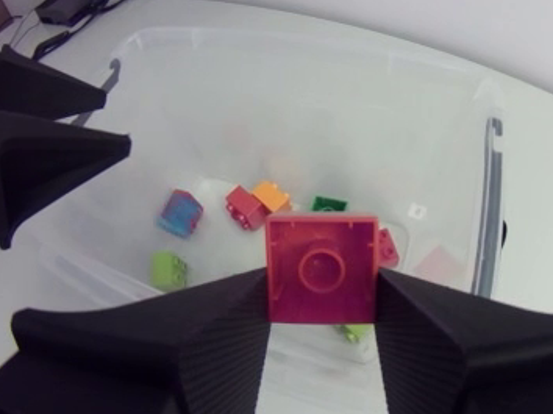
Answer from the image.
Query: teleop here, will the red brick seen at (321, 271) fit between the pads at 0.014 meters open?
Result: no
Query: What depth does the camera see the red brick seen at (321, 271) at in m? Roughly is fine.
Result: roughly 0.10 meters
